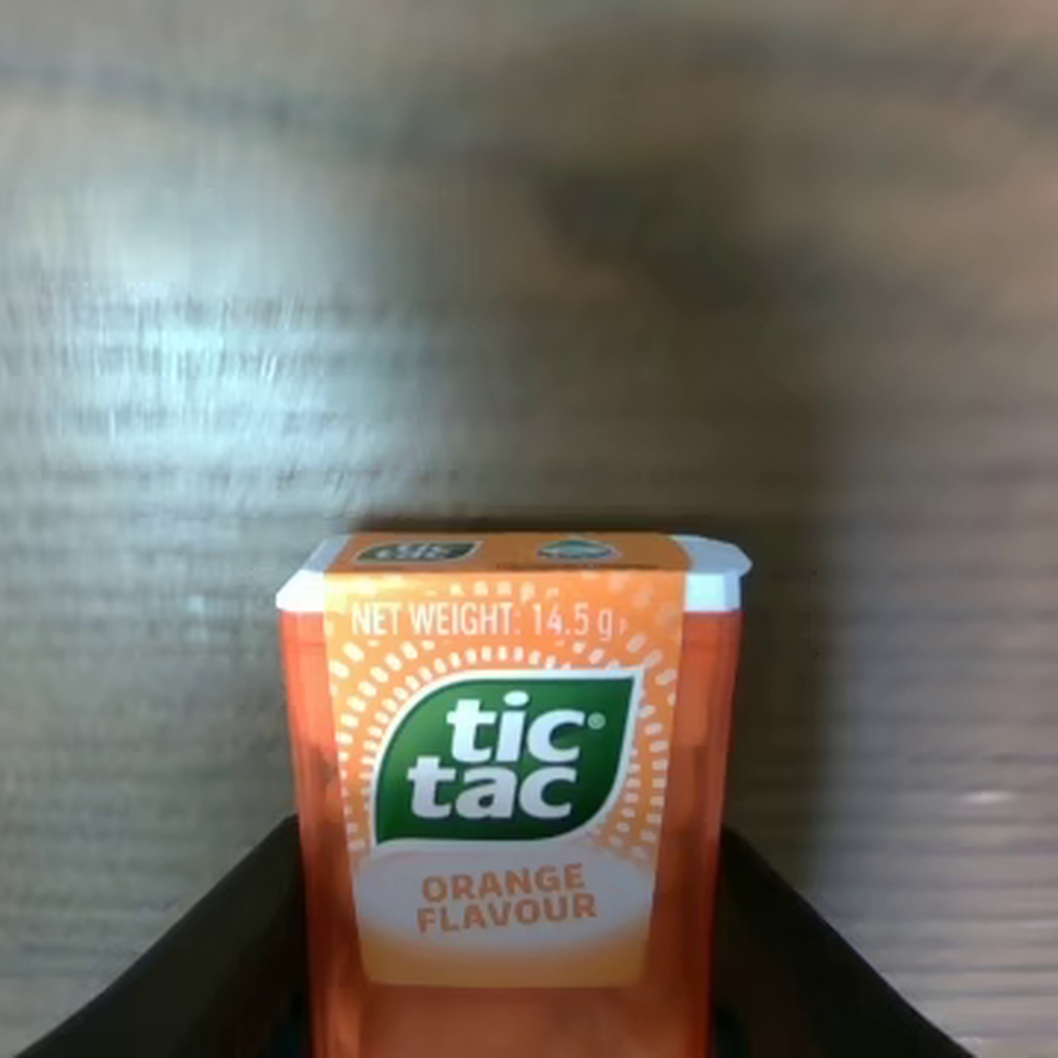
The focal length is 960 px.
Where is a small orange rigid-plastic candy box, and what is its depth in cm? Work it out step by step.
Location: (506, 659)
Edge pixels: (298, 794), (721, 794)
Apparent size = 721 − 298 = 423 px
Actual size ≈ 3.5 cm
Depth = focal length × actual size / apparent size = 960 × 3.5 / 423 = 7.9 cm
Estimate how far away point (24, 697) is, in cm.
10.3
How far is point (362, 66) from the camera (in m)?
0.091
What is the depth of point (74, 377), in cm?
9.6
